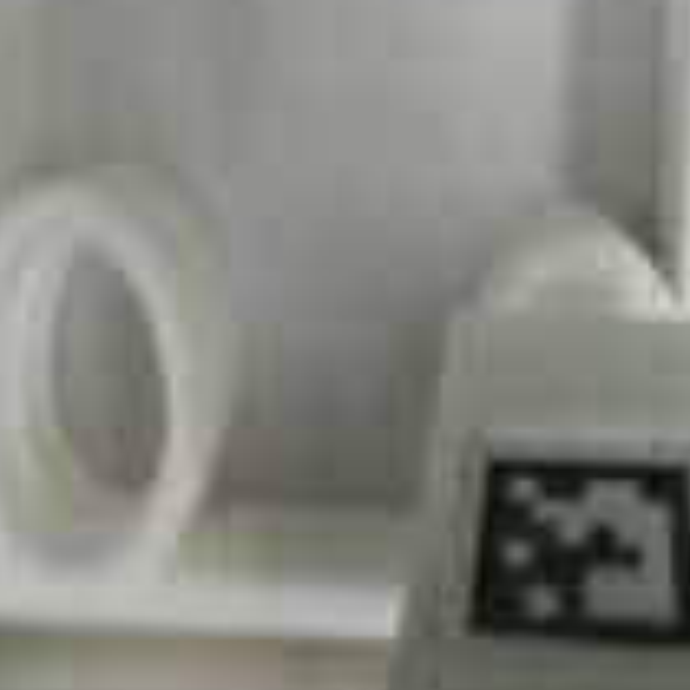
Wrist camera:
What's the distance from my viewpoint to the spot at (351, 614)?
Options: 24.3cm | 8.8cm | 14.7cm | 40.3cm
14.7cm
Not the pixel distance, the real one: how far is the spot at (36, 226) from the spot at (351, 614)?
Options: 5.1cm | 10.0cm
5.1cm
How far off is the spot at (233, 489) from the spot at (292, 285)?
2.1cm
Work out how far the spot at (187, 128) is from the spot at (220, 430).
Options: 2.9cm | 5.3cm
2.9cm
Let me know the depth of the spot at (187, 128).
Options: 16.7cm | 75.7cm | 35.5cm
16.7cm
Let me know the depth of the spot at (233, 489).
Options: 6.7cm | 4.1cm | 10.7cm | 17.1cm
17.1cm
Please report the distance between the lens and the spot at (292, 285).
Options: 16.7cm | 8.1cm
16.7cm
How far off is the spot at (36, 226) from whoever took this picture?
Options: 14.8cm | 27.7cm
14.8cm
